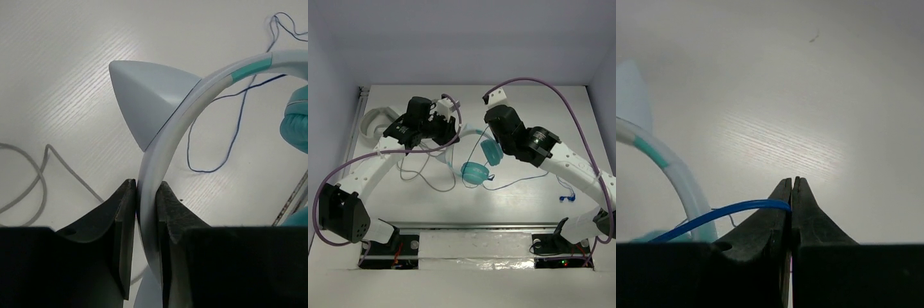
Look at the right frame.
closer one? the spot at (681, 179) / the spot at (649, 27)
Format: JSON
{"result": "spot at (681, 179)"}
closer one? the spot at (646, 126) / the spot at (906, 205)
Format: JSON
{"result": "spot at (646, 126)"}
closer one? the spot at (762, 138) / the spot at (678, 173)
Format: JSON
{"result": "spot at (678, 173)"}
